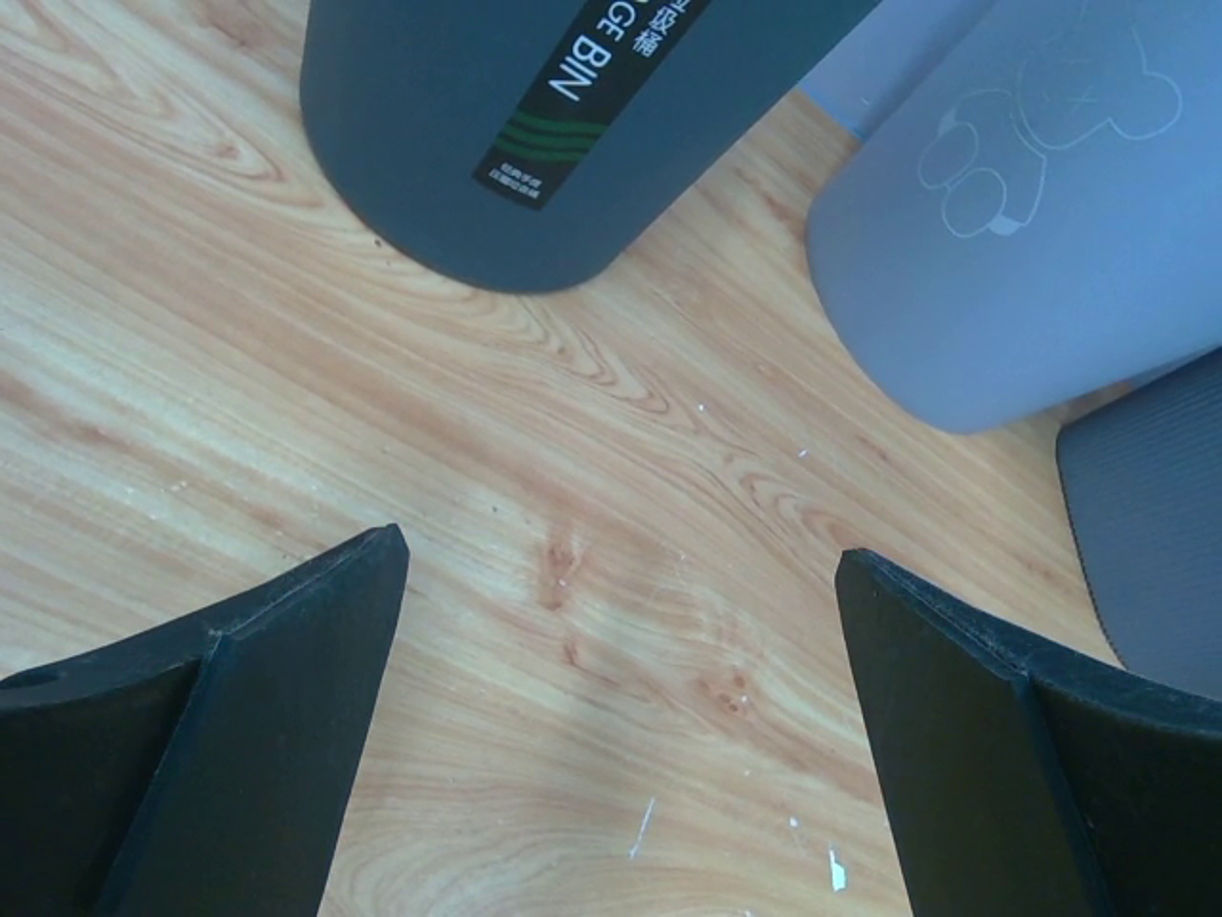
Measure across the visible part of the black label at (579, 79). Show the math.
Physical size ≈ 2.6 cm
Edge pixels: (552, 57), (620, 112)
Apparent size = sqrt((620 - 552)^2 + (112 - 57)^2) = 87 px
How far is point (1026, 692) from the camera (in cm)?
8.0
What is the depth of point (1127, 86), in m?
0.29
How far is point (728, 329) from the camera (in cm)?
38.9
